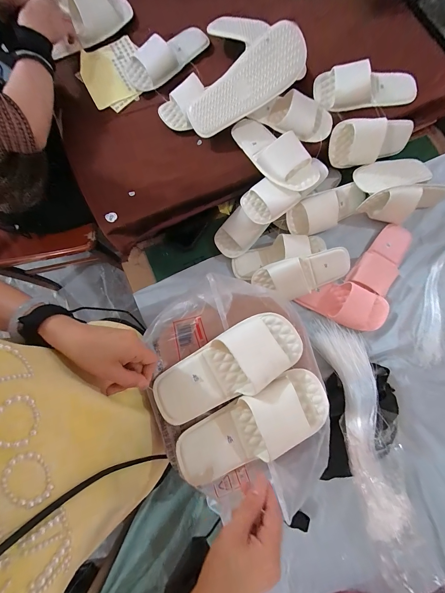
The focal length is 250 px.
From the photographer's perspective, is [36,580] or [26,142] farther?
[26,142]

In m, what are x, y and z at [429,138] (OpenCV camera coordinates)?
(0.580, -0.441, 0.706)

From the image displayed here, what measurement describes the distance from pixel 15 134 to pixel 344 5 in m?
0.87

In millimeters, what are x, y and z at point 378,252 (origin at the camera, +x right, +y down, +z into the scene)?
(390, -111, 632)

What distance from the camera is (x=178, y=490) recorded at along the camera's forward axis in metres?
0.86

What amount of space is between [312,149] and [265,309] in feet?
1.45

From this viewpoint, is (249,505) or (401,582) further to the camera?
(401,582)

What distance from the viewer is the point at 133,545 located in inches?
30.42

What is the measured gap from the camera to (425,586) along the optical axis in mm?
526

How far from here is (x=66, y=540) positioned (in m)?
0.19

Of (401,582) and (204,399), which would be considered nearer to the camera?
(204,399)

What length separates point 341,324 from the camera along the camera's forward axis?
1.979 ft

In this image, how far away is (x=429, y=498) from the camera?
0.57m

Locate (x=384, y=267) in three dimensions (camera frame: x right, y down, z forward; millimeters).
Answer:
(396, -71, 617)

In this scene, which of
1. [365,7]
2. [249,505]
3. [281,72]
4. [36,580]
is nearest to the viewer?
[36,580]

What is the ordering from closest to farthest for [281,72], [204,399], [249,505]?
[249,505]
[204,399]
[281,72]

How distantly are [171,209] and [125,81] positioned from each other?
334 mm

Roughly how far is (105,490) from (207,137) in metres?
0.65

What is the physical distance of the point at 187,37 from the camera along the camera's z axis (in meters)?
0.59

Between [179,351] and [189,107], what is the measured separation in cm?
53.6

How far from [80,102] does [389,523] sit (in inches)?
45.77

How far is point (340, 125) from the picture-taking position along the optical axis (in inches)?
22.67

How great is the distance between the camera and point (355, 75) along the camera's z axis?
0.56 meters
